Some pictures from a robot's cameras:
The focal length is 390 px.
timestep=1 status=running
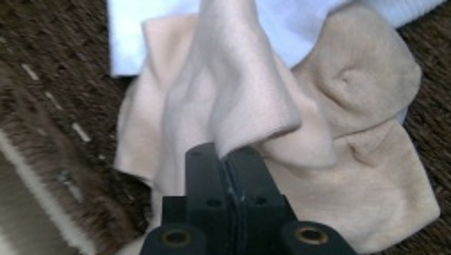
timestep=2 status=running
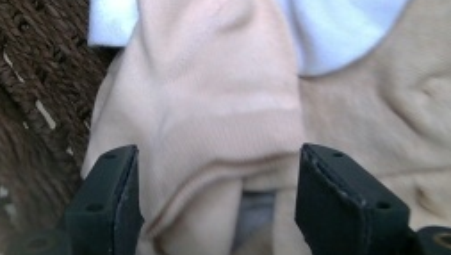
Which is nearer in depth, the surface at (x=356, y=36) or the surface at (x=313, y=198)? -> The surface at (x=313, y=198).
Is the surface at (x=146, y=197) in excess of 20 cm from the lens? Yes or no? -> No.
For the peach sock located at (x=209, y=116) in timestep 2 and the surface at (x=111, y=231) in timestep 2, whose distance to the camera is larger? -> The peach sock located at (x=209, y=116) in timestep 2.
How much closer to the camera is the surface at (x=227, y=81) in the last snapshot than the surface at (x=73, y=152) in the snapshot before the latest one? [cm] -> 5.3 cm.
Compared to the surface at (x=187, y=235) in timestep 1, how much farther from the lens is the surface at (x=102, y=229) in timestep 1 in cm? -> 9.1 cm.
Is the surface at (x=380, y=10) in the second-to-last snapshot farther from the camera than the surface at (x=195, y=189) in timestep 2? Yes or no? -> Yes.
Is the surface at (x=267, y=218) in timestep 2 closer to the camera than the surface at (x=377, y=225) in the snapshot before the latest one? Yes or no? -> Yes.
